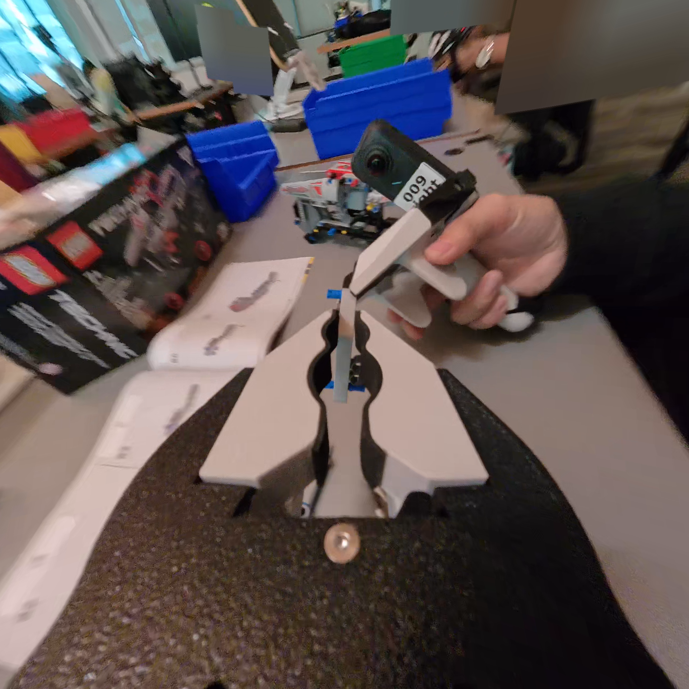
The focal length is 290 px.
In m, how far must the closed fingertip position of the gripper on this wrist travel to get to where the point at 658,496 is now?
0.197

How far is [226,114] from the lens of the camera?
3012 millimetres

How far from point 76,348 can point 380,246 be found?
293mm

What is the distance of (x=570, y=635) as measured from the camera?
4.1 centimetres

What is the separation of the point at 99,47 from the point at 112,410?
7.193 metres

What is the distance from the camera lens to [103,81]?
2901 millimetres

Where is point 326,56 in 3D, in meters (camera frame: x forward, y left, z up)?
(3.984, 0.255, 3.964)

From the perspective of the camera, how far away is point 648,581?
138 millimetres

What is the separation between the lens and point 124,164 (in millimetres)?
312

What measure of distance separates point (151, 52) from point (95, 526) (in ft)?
22.533

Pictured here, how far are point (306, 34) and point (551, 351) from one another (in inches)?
249.35

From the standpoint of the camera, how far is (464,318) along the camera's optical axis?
0.214 m

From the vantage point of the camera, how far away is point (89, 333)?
0.864 feet

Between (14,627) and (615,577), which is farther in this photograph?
(14,627)

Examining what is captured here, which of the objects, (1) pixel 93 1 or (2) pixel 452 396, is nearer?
(2) pixel 452 396

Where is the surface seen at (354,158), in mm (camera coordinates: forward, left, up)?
(234, -8, 151)

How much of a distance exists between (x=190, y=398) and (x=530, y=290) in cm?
28.5

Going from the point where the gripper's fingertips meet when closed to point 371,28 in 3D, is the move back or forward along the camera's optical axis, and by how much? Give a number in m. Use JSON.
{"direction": "forward", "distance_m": 1.845}

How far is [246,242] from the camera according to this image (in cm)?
44.9

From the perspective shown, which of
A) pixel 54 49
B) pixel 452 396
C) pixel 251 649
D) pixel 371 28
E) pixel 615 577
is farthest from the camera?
pixel 54 49

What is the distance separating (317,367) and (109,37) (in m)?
7.347

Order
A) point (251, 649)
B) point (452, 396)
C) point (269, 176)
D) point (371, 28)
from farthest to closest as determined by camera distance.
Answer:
1. point (371, 28)
2. point (269, 176)
3. point (452, 396)
4. point (251, 649)

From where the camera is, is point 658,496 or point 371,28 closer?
point 658,496

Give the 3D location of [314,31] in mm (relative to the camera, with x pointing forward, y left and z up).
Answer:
(4413, 452, 4775)

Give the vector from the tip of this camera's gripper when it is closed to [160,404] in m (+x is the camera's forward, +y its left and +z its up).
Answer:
(0.093, 0.157, -0.065)

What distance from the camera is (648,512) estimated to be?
0.506 ft

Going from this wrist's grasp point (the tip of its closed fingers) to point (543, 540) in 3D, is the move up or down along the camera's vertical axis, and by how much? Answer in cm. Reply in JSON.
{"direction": "down", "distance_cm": 5.1}
